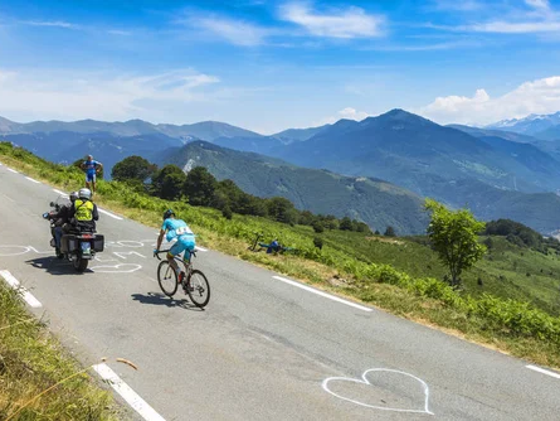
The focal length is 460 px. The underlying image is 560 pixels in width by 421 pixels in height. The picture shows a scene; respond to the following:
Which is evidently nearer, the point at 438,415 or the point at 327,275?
the point at 438,415

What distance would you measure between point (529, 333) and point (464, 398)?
156 inches

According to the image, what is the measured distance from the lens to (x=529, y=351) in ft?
28.1

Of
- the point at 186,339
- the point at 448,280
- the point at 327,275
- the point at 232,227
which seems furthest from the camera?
the point at 448,280

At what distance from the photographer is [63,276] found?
11587 millimetres

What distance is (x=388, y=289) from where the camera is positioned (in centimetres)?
1223

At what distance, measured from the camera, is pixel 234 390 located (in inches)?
254

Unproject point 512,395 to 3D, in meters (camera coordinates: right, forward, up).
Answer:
(3.48, 6.71, -2.76)

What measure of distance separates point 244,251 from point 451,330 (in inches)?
303

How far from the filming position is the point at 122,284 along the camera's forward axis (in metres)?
11.3

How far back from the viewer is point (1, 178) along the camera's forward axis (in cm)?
2781

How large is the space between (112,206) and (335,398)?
1859 centimetres

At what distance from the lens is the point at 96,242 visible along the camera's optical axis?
12050 mm

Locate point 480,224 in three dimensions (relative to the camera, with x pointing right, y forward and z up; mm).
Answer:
(18595, 41981, -1358)

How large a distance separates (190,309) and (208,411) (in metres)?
4.03

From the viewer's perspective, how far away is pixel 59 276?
38.0 ft

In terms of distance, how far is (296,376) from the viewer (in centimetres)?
697

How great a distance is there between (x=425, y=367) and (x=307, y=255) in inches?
323

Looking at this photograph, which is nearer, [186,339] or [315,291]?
[186,339]

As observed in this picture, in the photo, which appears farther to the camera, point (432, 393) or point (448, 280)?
point (448, 280)

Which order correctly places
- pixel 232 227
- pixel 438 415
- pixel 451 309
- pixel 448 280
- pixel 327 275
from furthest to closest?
pixel 448 280 → pixel 232 227 → pixel 327 275 → pixel 451 309 → pixel 438 415

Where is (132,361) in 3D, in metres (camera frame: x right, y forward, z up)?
(-2.24, 7.24, -2.30)

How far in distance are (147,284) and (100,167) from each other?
572 inches
